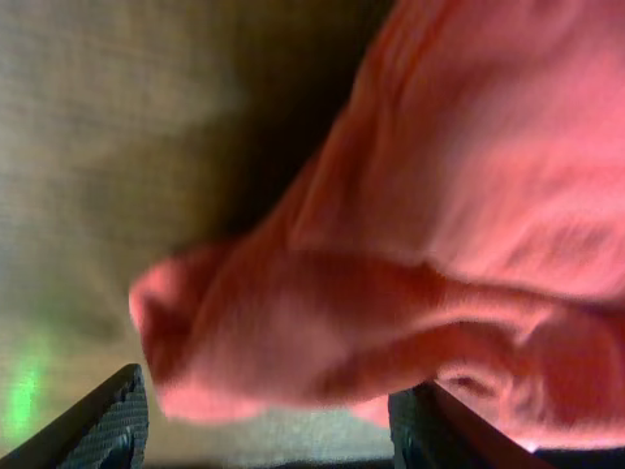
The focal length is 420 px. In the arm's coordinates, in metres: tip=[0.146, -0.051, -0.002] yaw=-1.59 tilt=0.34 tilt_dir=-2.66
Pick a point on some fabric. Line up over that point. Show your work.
Fabric: pixel (461, 258)
Where the gripper would land: (266, 384)
Error right in the image ≈ 0.037 m
Error up in the image ≈ 0.033 m
Image right, in the arm's axes = (cos(yaw), sin(yaw)) = (cos(-1.59), sin(-1.59)) = (-0.019, -1.000)
Image up, in the arm's axes = (-sin(yaw), cos(yaw)) = (1.000, -0.019)
Move = error right × image right + error up × image up = 0.037 × (-0.019, -1.000) + 0.033 × (1.000, -0.019) = (0.032, -0.038) m
Target = tip + move = (0.146, -0.051) + (0.032, -0.038) = (0.178, -0.089) m
Length of the move = √(0.032² + (-0.038)²) = 0.050 m
Already lined up (within 0.02 m)? 0.050 ≥ 0.02, so no
